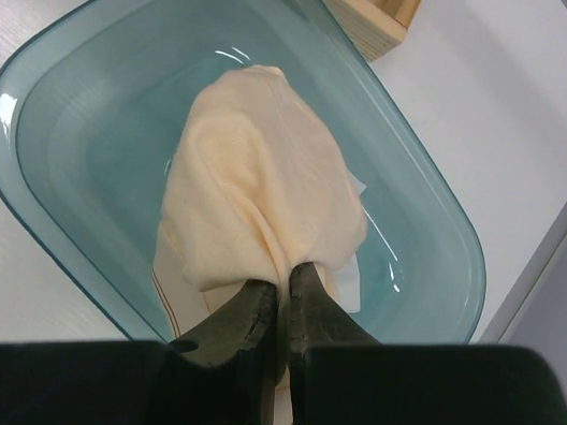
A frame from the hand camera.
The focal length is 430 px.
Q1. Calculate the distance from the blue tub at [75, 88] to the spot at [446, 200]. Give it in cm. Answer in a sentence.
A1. The direct distance between the blue tub at [75, 88] and the spot at [446, 200] works out to 29.4 cm.

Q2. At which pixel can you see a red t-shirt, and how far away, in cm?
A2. I'd need a view that shows the red t-shirt, and this one doesn't.

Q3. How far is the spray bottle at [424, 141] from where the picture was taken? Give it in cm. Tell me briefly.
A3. I don't see any spray bottle in this image.

